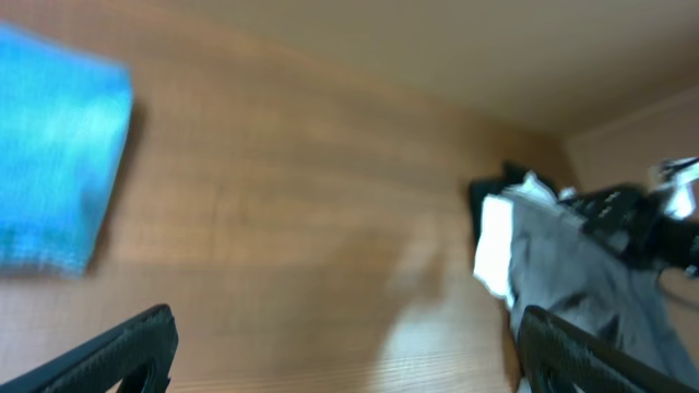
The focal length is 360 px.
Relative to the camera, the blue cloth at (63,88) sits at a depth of 0.355m.
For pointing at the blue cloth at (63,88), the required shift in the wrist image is up.
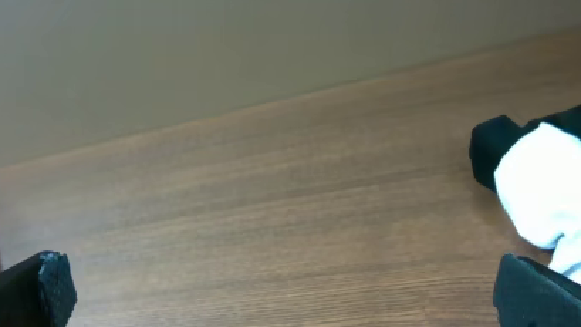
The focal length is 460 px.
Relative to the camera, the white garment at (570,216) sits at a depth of 0.275m.
